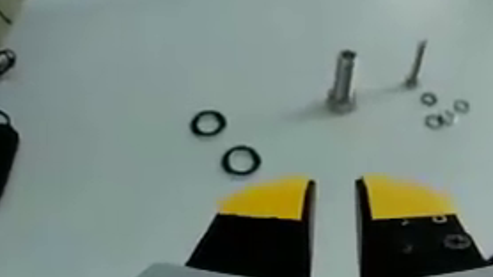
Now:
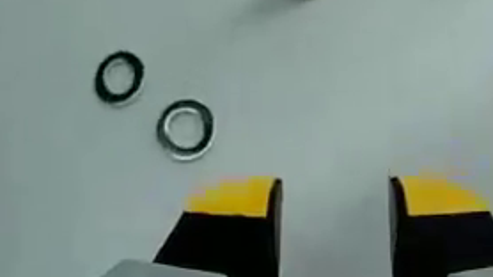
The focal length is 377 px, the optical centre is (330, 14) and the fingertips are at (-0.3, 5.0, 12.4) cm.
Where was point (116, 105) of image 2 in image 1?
[202, 139]
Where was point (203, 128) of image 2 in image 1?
[253, 163]
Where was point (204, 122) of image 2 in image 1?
[254, 160]
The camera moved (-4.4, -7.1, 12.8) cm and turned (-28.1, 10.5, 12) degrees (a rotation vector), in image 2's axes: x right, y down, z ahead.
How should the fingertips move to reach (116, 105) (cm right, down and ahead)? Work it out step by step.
In image 1: (202, 139)
Lens distortion: significant, but it mostly cancels in the depth
Without the rotation = (202, 139) rotated by (28.1, -10.5, -12) degrees = (139, -16)
Shift in y = -16 - 105 = -121 px
Pixels from centre = -16 - 14 = -30 px
Depth = (focal length * move down - pixels from centre * move ahead) / shift = (377 * (-7.1) - (-30) * 12.8) / (-121) = (-2676.7 - (-384)) / (-121) = -2292.7 / (-121) = 18.9 cm
Right of the camera: about -12.4 cm
Down from the camera: about 5.3 cm
From the fingertips = (right, down, depth) - fingertips = (-12.4, 5.3, 18.9) - (-0.3, 5.0, 12.4) = (-12.1, 0.3, 6.5) cm
Between the fingers? no
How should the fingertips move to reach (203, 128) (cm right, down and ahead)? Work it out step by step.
In image 1: (253, 163)
Lens distortion: too large to triangulate
Depth by eye: about 19.9 cm
Right of the camera: about -7.3 cm
Down from the camera: about 6.5 cm
From the fingertips = (right, down, depth) - fingertips = (-7.3, 6.5, 19.9) - (-0.3, 5.0, 12.4) = (-7.0, 1.5, 7.5) cm
Between the fingers? no
